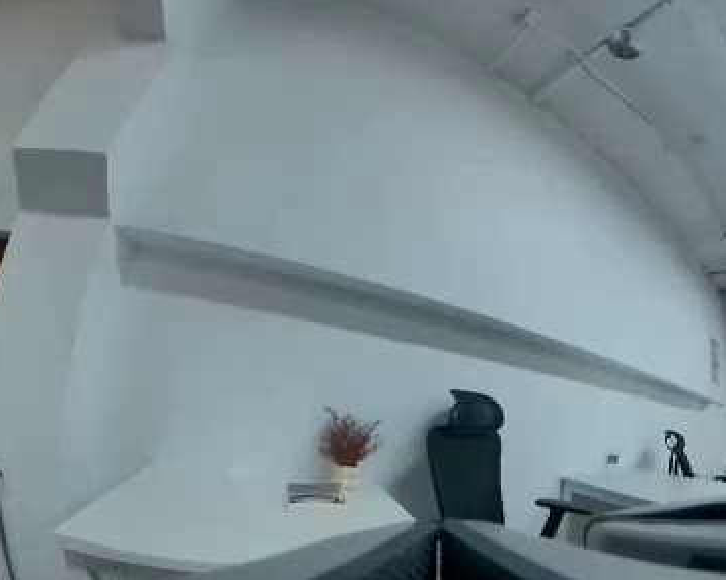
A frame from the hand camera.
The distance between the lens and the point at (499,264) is 127 centimeters.
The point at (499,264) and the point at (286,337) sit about 92 centimeters from each other.
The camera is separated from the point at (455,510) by 82 centimeters.
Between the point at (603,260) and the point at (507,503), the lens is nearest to the point at (507,503).
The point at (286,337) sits 111 centimeters from the camera.
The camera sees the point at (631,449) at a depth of 143 centimeters.
